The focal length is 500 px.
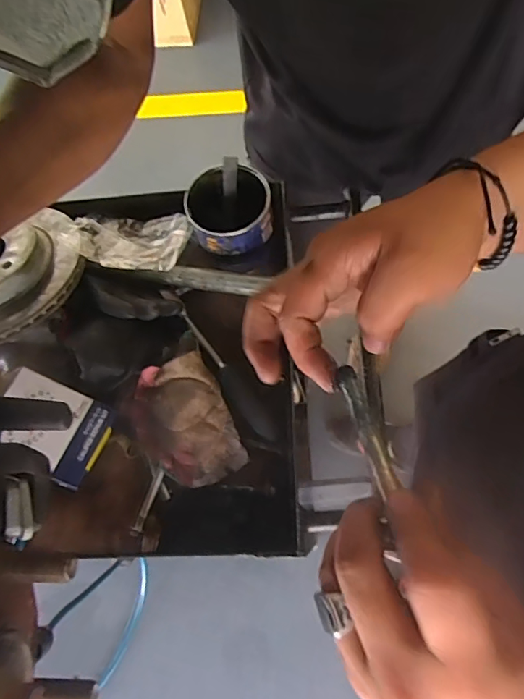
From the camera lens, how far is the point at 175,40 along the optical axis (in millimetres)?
1887

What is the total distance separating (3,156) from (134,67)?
164 mm

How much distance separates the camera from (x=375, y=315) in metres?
0.245

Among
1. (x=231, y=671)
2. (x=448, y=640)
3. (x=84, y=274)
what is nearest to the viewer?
(x=448, y=640)

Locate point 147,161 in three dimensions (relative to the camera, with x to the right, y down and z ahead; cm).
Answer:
(-42.8, -70.3, 187.4)

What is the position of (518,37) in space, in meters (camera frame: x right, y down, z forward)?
(0.277, -0.336, 0.542)

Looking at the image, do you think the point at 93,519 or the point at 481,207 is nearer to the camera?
the point at 481,207

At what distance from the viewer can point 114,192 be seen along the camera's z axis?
187.1cm

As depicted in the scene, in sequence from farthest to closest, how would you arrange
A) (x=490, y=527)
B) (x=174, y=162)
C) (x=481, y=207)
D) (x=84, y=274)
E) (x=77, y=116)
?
(x=174, y=162) > (x=84, y=274) > (x=77, y=116) > (x=490, y=527) > (x=481, y=207)

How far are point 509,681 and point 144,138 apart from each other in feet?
6.408

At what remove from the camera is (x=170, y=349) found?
57.5 centimetres

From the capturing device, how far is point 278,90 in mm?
595

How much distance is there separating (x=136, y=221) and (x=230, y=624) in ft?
3.198

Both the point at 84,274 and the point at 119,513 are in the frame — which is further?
the point at 84,274

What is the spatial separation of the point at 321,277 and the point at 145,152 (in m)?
1.807

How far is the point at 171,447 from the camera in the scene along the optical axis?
1.835ft

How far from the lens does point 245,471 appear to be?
559mm

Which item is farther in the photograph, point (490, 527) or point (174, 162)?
point (174, 162)

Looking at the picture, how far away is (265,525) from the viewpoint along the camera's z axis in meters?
0.525

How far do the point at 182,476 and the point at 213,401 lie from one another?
0.292 ft

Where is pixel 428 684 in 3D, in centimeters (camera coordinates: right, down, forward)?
(6.0, 12.1, 18.2)

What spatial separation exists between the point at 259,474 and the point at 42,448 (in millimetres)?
230

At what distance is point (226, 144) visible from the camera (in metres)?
1.850
